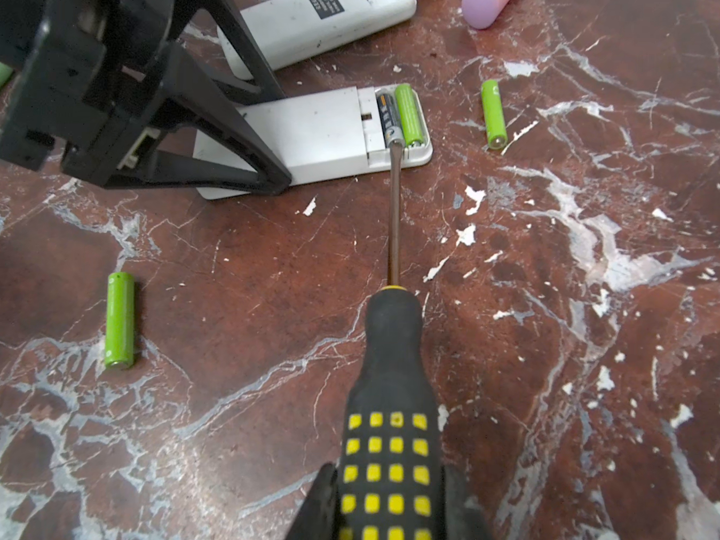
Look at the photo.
(1) Quick one: depth of the surface at <292, 437>? Round it.
Solution: Approx. 15 centimetres
(2) Give me the range from the camera to the surface at <585, 190>. Round it.
Solution: Approx. 18 centimetres
(3) How much extra distance from the camera does the surface at <425, 254> have compared with the surface at <618, 415>? Round it.
Solution: Approx. 4 centimetres
(4) 13 centimetres: is the surface at <302, 224> farther than that from the camera? Reply YES or NO.
Solution: YES
(5) What's the depth to the surface at <2, 33>? Round it.
Solution: Approx. 12 centimetres
